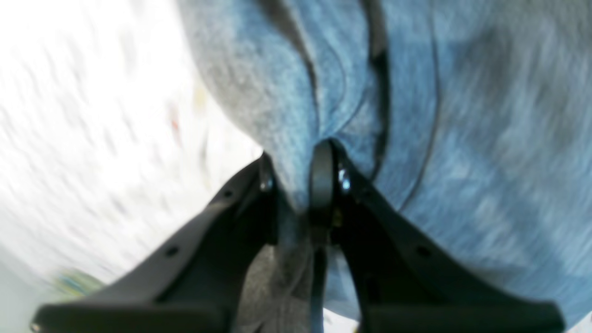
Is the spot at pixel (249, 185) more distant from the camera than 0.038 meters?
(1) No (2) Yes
(2) Yes

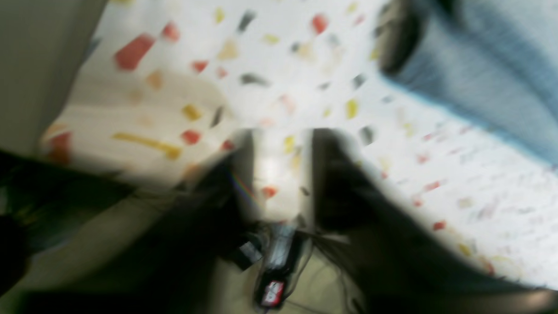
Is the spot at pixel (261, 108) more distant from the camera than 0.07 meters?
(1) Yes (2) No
(1) Yes

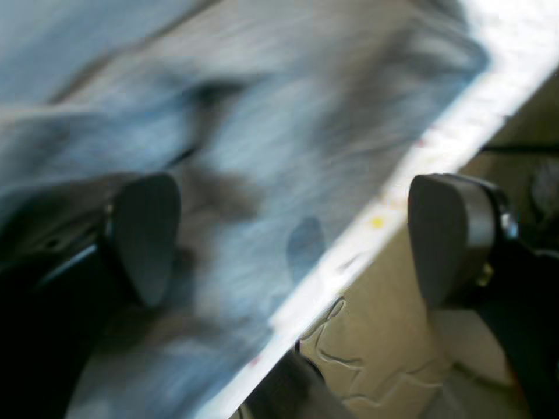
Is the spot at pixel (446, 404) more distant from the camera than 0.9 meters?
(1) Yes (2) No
(1) Yes

